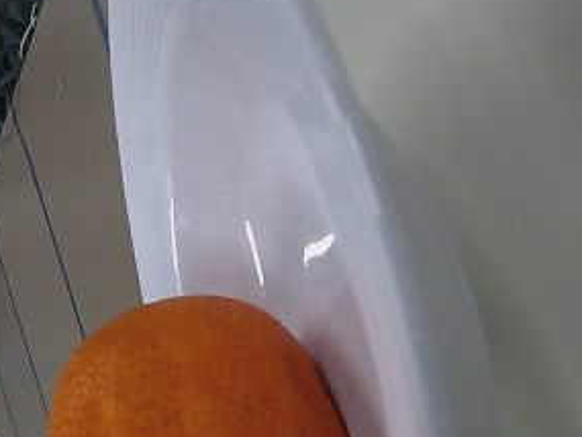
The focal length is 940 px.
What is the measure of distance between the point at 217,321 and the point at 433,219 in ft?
0.25

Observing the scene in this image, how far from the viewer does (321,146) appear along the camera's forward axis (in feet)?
0.38

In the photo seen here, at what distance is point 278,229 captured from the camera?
0.23 meters

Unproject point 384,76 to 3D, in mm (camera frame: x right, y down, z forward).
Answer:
(25, -38, 253)

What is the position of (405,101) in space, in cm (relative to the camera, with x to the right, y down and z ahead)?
(3.0, -3.1, 24.6)

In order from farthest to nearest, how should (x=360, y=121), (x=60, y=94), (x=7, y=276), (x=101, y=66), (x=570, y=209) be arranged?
(x=7, y=276), (x=60, y=94), (x=101, y=66), (x=570, y=209), (x=360, y=121)

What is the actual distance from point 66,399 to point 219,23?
0.09 metres

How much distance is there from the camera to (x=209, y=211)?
0.24 meters

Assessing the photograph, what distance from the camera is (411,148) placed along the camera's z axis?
0.25m

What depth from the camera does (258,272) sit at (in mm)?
236

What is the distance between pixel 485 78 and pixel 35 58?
426 millimetres

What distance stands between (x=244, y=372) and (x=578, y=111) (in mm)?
87

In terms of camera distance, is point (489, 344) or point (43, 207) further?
point (43, 207)

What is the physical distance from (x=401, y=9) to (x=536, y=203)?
2.52 inches

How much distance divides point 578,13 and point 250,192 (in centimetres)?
8.8

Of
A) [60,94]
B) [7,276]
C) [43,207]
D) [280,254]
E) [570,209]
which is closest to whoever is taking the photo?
[570,209]

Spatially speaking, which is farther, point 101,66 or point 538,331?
point 101,66

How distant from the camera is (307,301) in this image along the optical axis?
0.714 feet

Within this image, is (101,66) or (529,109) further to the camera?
(101,66)

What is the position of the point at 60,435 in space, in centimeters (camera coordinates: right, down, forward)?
(-4.3, 4.1, 17.9)

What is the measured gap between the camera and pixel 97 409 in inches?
6.83

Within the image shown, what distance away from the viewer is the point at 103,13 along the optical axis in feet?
1.50

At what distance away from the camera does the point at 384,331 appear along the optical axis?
4.34 inches
